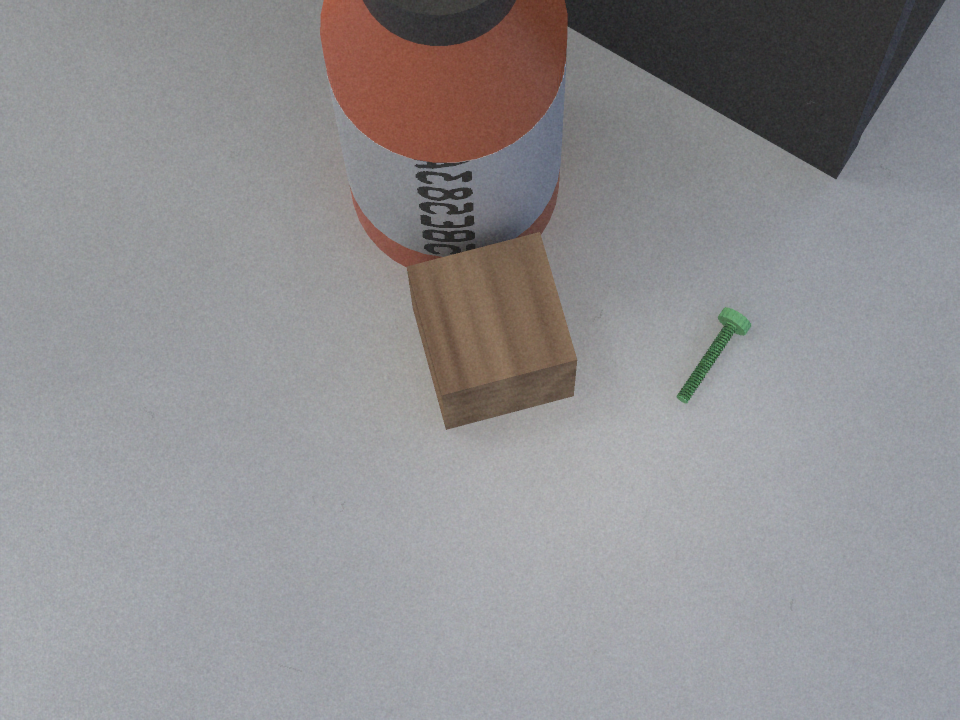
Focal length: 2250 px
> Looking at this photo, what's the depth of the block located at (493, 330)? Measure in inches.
18.2
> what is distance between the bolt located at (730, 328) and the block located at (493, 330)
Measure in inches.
2.2
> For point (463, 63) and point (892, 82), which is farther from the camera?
point (892, 82)
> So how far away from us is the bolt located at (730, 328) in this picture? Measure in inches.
19.2
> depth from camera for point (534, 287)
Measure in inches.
18.3
